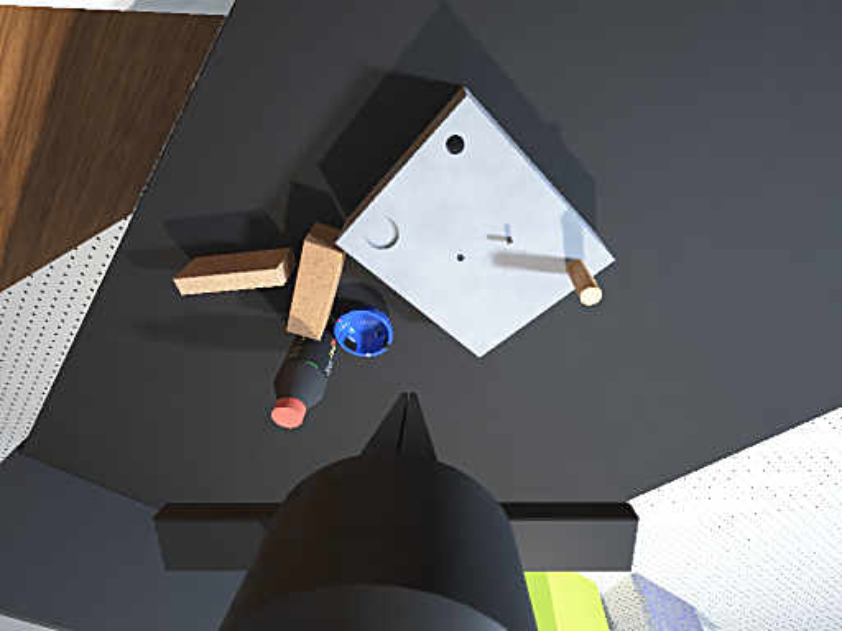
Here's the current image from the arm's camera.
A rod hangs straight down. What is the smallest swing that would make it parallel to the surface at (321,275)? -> About 90 deg
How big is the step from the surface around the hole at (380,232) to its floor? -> About 3 mm
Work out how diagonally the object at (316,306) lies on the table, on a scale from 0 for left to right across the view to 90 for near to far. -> About 71 deg
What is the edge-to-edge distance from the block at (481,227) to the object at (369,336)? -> About 55 mm
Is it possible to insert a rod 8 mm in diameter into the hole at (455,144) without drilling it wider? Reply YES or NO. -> YES
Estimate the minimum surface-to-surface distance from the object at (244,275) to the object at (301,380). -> About 75 mm
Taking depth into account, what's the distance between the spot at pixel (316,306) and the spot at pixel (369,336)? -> About 95 mm
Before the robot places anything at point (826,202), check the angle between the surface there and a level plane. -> About 0 deg
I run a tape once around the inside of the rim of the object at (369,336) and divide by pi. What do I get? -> About 60 mm
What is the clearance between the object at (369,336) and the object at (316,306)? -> About 11 mm
